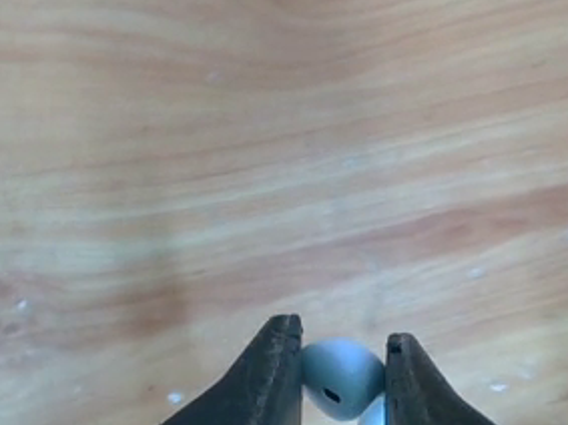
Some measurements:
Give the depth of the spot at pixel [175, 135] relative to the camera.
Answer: Somewhere near 0.236 meters.
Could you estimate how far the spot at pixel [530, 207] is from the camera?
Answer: Somewhere near 0.261 meters.
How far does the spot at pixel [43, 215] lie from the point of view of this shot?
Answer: About 0.228 meters from the camera.
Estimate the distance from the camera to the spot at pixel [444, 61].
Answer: 0.255 meters, roughly.
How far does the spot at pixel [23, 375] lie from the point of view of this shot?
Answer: Its depth is about 0.226 meters.
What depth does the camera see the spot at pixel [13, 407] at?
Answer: It's about 0.225 meters away.
